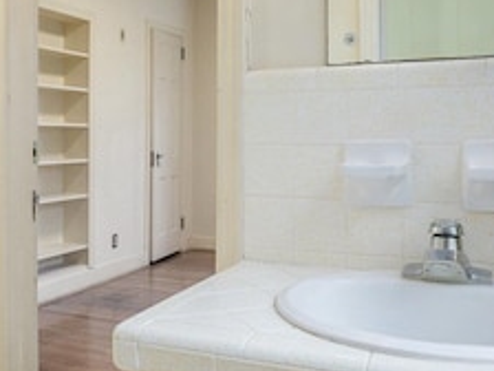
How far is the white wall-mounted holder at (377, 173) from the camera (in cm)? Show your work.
Endpoints: (342, 173), (413, 173)
Physical span ≈ 15.1 cm
Span in pixels = 413 − 342 = 71 px
Focal length ≈ 580 px
Depth = focal length × physical span / span in pixels = 580 × 15.1 / 71 = 123.4 cm
